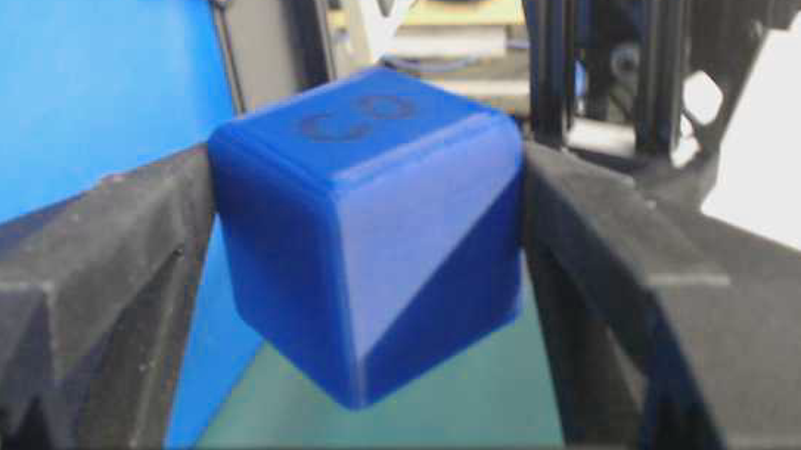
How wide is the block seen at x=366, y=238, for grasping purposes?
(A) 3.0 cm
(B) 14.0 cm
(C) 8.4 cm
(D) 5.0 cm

(D) 5.0 cm

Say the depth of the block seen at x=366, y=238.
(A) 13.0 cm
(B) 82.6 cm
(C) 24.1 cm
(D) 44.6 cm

(A) 13.0 cm

